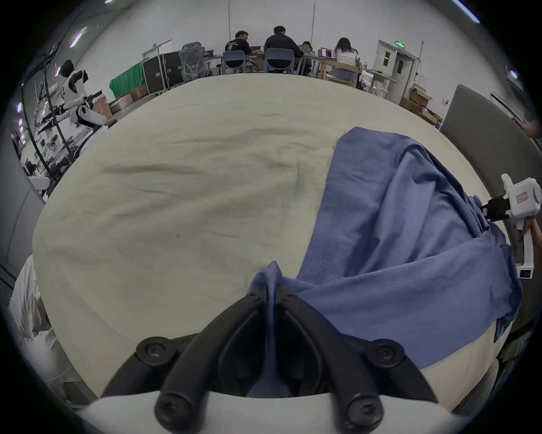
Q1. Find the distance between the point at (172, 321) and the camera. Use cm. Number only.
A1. 9.2

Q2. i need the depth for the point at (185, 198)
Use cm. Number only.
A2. 15.9

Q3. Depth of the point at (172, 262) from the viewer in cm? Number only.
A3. 11.9

